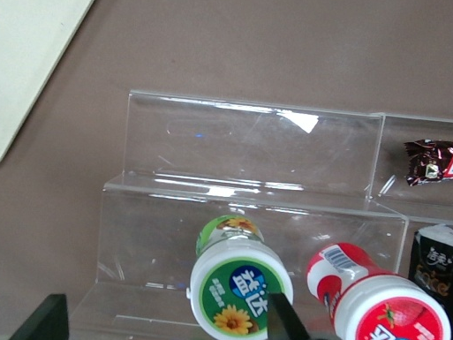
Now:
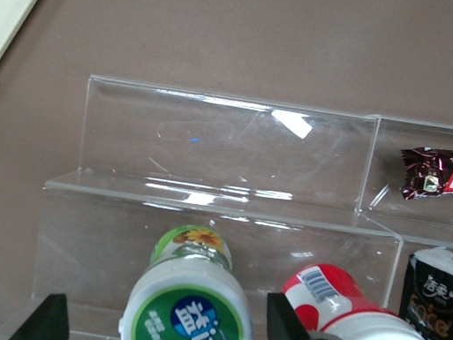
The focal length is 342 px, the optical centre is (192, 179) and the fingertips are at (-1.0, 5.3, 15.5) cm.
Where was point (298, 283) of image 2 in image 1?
[321, 260]
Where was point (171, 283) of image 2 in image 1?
[227, 258]
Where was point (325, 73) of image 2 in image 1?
[334, 78]
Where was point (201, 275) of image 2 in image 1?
[249, 250]
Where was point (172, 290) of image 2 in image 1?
[229, 262]
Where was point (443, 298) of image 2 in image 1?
[443, 264]
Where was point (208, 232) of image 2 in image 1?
[244, 220]
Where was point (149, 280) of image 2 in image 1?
[207, 257]
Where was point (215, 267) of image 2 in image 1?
[258, 243]
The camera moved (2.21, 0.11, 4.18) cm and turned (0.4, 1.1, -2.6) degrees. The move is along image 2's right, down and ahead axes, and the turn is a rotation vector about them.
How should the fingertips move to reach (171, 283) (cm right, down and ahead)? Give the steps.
In image 1: (227, 258)
Lens distortion: small
With the camera's turn undone = (227, 258) rotated by (-0.4, -1.1, 2.6) degrees = (217, 262)
Shift in x = 217 - 171 = 46 px
Pixels from centre = 217 - 192 = 25 px
Depth = (focal length * move right - pixels from centre * move ahead) / shift = (342 * 2.21 - 25 * 4.18) / 46 = (755.82 - 104.5) / 46 = 651.32 / 46 = 14.2 cm
Right of the camera = (x - centre x) * depth / focal length = (171 - 192) * 14.2 / 342 = -0.9 cm
Down from the camera = (y - centre y) * depth / focal length = (283 - 179) * 14.2 / 342 = 4.3 cm
From the fingertips = (right, down, depth) - fingertips = (-0.9, 4.3, 14.2) - (-1.0, 5.3, 15.5) = (0.1, -1.0, -1.3) cm
Between the fingers? maybe
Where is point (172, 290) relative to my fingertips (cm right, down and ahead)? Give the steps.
In image 1: (229, 262)
Lens distortion: small
With the camera's turn undone = (229, 262) rotated by (-0.4, -1.1, 2.6) degrees = (219, 266)
Shift in x = 219 - 172 = 47 px
Pixels from centre = 219 - 192 = 27 px
Depth = (focal length * move right - pixels from centre * move ahead) / shift = (342 * 2.21 - 27 * 4.18) / 47 = (755.82 - 112.86) / 47 = 642.96 / 47 = 13.7 cm
Right of the camera = (x - centre x) * depth / focal length = (172 - 192) * 13.7 / 342 = -0.8 cm
Down from the camera = (y - centre y) * depth / focal length = (290 - 179) * 13.7 / 342 = 4.4 cm
From the fingertips = (right, down, depth) - fingertips = (-0.8, 4.4, 13.7) - (-1.0, 5.3, 15.5) = (0.2, -0.9, -1.8) cm
Between the fingers? maybe
